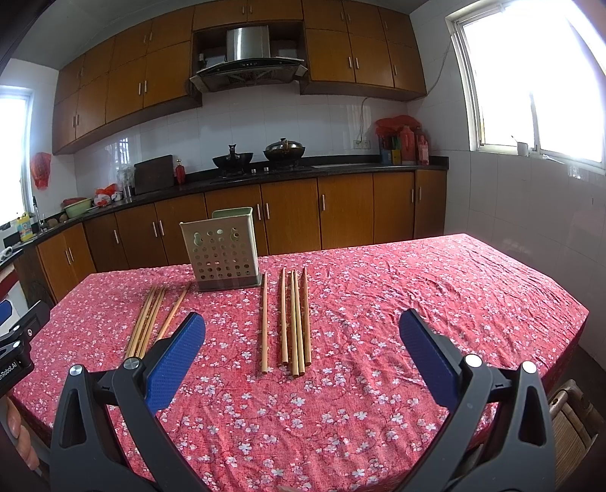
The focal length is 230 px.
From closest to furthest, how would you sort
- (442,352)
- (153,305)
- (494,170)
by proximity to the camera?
(442,352), (153,305), (494,170)

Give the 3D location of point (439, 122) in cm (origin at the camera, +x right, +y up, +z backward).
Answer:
(121.2, 109.2, -158.8)

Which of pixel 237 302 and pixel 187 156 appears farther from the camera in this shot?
pixel 187 156

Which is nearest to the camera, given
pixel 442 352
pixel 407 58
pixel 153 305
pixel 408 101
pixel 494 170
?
pixel 442 352

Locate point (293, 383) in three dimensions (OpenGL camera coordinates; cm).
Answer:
(-1.0, -15.3, -22.9)

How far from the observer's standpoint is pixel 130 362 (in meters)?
0.06

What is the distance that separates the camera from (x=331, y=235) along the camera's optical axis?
1.68 meters

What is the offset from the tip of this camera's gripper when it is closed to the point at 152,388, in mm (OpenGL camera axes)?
(-54, -14, 71)

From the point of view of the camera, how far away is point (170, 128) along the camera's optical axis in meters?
1.68

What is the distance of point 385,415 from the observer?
0.17 m

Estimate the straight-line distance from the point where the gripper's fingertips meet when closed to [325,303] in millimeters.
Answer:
253

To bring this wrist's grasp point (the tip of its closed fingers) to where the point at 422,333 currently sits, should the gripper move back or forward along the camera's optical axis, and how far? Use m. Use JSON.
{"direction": "back", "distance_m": 0.046}

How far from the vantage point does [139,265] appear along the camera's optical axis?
147.5 centimetres

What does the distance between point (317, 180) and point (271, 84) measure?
109.9 centimetres

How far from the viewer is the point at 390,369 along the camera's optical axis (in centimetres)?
23.1

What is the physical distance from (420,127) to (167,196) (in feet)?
7.34

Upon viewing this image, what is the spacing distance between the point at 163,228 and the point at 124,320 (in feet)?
4.26

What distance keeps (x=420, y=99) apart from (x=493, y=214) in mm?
1295

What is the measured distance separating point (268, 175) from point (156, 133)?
49.57 inches

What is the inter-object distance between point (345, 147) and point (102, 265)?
7.905 ft

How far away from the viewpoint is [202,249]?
398 millimetres

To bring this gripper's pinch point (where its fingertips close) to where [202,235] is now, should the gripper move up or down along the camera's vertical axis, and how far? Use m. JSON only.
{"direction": "up", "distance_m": 0.055}

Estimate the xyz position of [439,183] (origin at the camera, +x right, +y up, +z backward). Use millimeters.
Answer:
(1160, 527, -1692)

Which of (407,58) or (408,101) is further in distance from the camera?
(408,101)

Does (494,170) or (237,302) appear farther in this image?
(494,170)

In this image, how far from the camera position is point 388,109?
196.4cm

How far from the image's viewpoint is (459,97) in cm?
125.7
